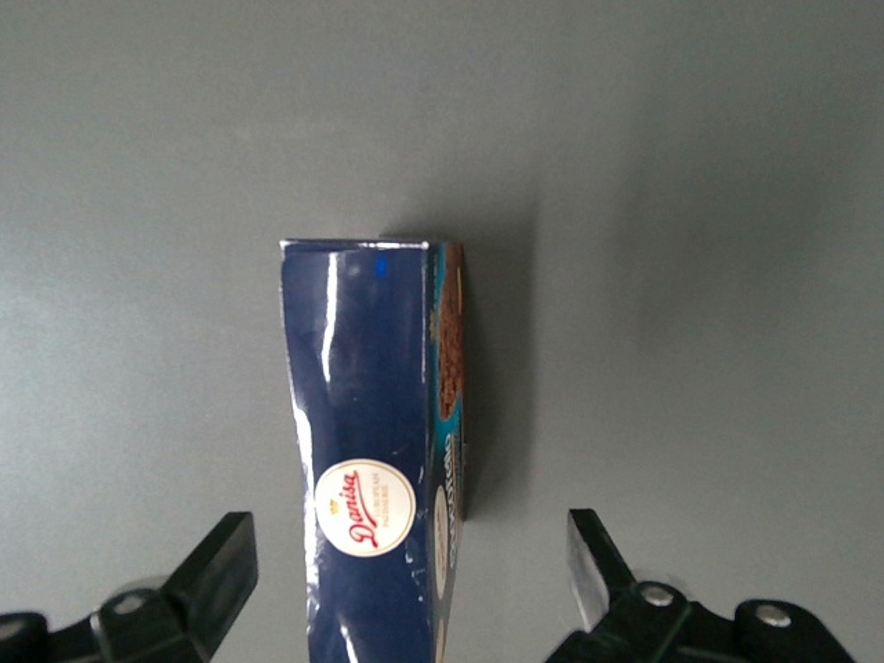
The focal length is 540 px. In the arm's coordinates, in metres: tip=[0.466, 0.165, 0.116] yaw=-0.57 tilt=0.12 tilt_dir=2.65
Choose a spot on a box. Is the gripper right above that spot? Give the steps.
Box: at (379, 401)
Where the gripper would land: (406, 510)
Offset right in the picture ≈ -0.002 m
Offset up in the picture ≈ 0.040 m
Picture right, in the arm's axes = (cos(yaw), sin(yaw)) = (cos(-0.57), sin(-0.57)) = (0.842, -0.540)
Picture up, in the arm's axes = (-sin(yaw), cos(yaw)) = (0.540, 0.842)
Move = offset right * picture right + offset up * picture up = -0.002 * (0.842, -0.540) + 0.040 * (0.540, 0.842) = (0.020, 0.035) m
Target = tip + move = (0.466, 0.165) + (0.020, 0.035) = (0.486, 0.200) m
Distance to move = sqrt(0.020^2 + 0.035^2) = 0.040 m
Lined up (within 0.02 m)? 0.040 >= 0.02, so no
